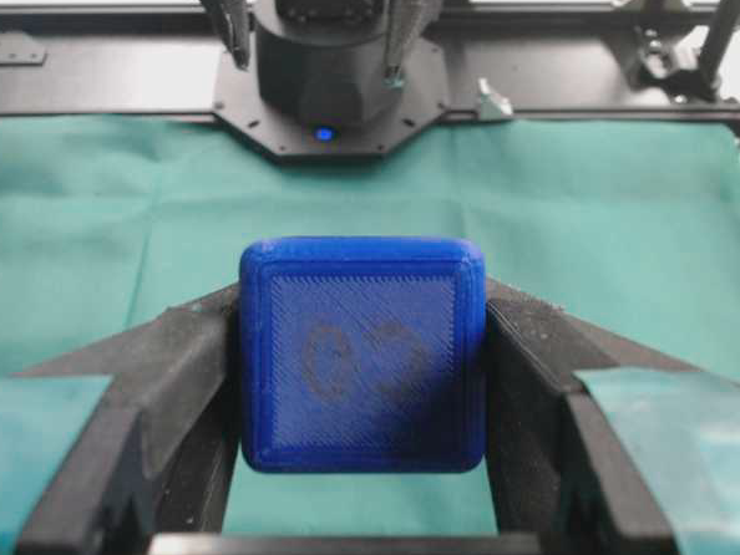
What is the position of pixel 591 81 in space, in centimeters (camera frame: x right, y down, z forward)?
(20.4, -18.2, 73.6)

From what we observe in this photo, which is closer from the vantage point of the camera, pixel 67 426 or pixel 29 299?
pixel 67 426

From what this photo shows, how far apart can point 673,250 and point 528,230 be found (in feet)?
0.35

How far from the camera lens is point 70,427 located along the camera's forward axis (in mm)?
89

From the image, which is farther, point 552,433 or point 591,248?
point 591,248

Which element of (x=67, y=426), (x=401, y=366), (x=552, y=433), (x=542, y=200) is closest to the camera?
(x=67, y=426)

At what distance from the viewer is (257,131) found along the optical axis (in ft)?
2.09

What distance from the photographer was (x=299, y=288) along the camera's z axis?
0.14m

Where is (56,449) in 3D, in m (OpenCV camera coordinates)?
(-0.035, 0.019, 0.088)

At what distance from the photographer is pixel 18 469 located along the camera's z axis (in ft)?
0.29

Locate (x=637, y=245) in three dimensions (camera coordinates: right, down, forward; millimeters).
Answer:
(201, -24, 601)

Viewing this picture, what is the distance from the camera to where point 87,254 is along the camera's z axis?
0.58 meters

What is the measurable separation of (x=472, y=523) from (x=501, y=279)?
0.19m

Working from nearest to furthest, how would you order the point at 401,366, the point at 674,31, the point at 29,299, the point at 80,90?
the point at 401,366 < the point at 29,299 < the point at 80,90 < the point at 674,31

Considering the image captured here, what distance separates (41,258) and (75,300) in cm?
5.2

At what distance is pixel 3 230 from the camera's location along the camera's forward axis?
1.936 feet

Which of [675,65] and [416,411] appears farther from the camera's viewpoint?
[675,65]

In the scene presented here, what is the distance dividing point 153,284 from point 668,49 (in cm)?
53.3

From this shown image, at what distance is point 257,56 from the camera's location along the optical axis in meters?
0.65

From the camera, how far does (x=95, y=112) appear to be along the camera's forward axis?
0.67 metres

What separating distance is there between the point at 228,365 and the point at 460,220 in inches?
18.71

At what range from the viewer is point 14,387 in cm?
9.6

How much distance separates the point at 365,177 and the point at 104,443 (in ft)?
1.82
